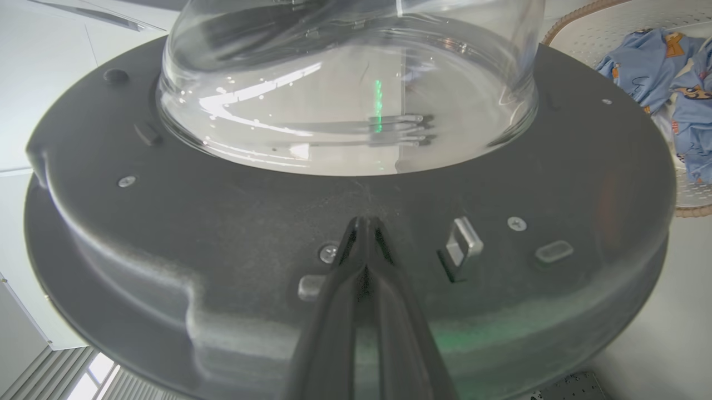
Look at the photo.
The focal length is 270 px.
Is the spot at pixel <611, 31> less than 17 centimeters out from the lens? True or false? false
